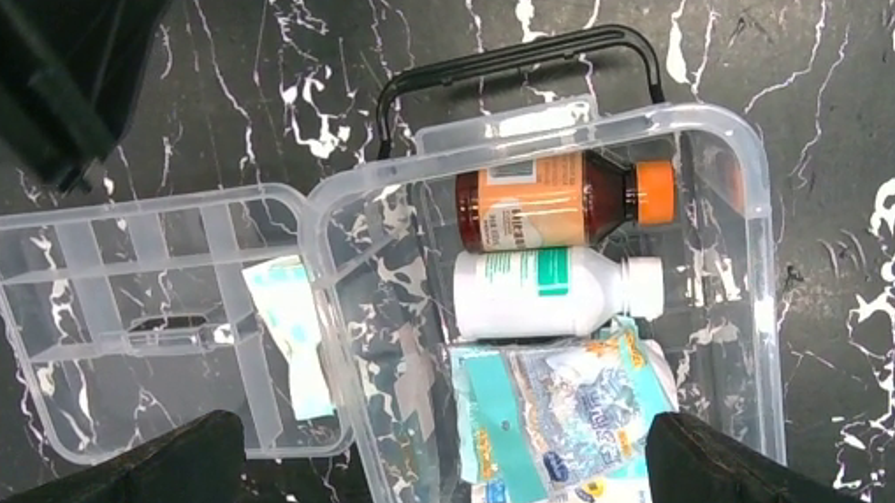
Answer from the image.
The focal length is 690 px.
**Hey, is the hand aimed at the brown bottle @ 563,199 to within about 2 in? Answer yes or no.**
No

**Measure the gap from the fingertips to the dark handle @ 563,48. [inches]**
6.8 in

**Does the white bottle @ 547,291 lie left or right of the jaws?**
Right

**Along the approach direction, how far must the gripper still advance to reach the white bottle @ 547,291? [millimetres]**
145 mm

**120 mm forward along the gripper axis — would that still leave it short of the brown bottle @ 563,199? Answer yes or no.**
Yes

